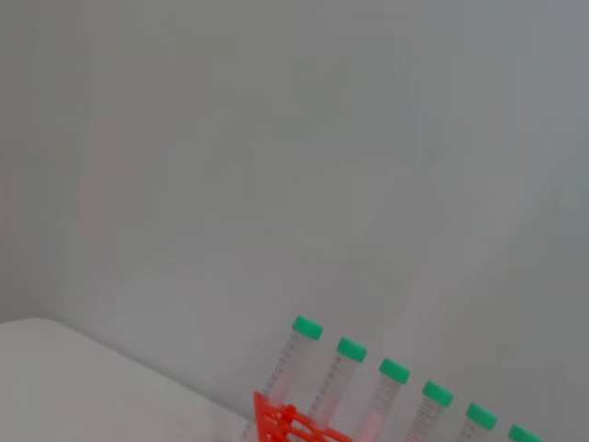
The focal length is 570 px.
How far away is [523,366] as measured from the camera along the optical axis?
51.7 centimetres

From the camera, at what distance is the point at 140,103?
519 mm

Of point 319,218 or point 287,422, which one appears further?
point 319,218

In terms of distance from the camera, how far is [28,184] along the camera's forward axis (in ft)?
1.73

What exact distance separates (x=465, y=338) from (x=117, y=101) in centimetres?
38.2

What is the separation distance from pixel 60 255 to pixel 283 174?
220 millimetres

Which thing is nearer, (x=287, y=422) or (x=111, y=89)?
(x=287, y=422)

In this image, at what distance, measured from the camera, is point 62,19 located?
51.6cm

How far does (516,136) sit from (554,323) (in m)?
0.17

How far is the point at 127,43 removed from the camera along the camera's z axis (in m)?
0.52

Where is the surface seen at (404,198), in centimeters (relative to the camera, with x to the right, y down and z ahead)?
(9.9, -2.0, 51.3)

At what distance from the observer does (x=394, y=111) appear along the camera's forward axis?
0.51m

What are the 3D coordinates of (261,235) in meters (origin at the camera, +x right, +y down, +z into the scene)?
(-0.031, 0.014, 0.520)

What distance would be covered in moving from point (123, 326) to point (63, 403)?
5.77 inches

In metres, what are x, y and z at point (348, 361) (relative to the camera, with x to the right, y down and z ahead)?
(0.036, 0.094, 0.380)

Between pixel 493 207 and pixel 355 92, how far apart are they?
0.16 m

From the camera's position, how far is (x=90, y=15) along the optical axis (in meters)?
0.52

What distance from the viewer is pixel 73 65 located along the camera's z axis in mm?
519

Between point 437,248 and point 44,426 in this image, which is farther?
point 437,248

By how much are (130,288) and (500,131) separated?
1.190 feet

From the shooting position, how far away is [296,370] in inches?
14.81
